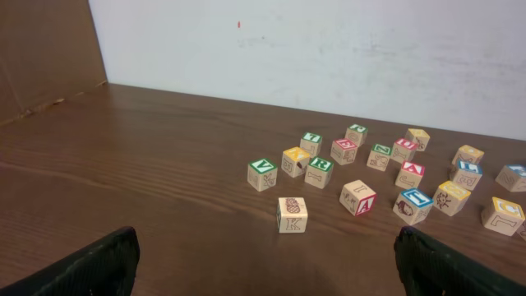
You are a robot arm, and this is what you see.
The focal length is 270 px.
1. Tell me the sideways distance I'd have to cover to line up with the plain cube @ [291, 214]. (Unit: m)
right by 0.030 meters
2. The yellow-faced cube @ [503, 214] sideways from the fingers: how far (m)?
right by 0.288 meters
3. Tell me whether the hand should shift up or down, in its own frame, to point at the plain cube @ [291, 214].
down
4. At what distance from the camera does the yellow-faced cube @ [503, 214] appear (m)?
approximately 0.319 meters
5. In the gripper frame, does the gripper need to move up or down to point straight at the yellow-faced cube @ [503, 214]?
down
